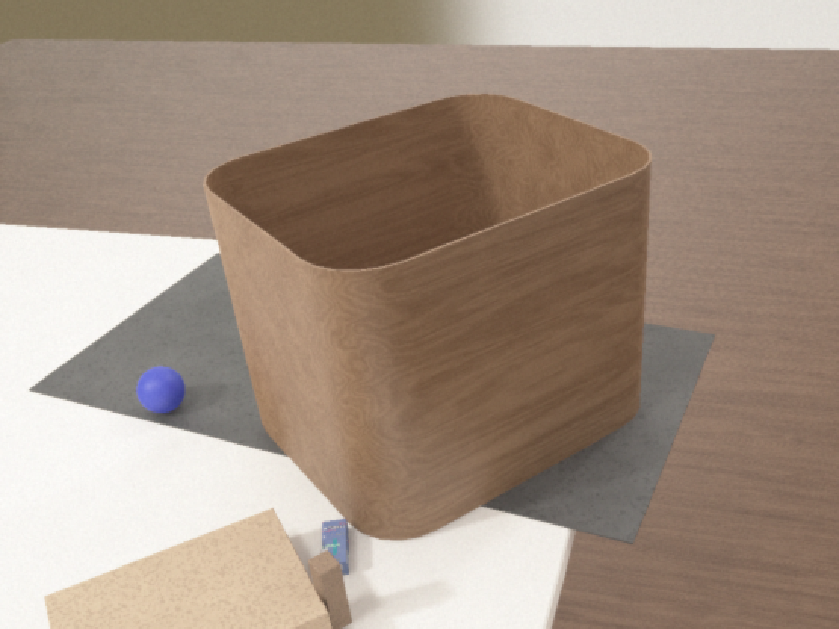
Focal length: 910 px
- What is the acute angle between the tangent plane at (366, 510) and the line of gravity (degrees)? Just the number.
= 0
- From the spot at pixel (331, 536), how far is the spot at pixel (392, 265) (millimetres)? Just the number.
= 258
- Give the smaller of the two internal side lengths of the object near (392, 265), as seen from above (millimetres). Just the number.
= 274
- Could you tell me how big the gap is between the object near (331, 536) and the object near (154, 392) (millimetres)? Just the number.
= 251
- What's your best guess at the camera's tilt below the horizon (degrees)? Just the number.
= 31
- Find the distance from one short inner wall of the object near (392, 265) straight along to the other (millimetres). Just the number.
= 326
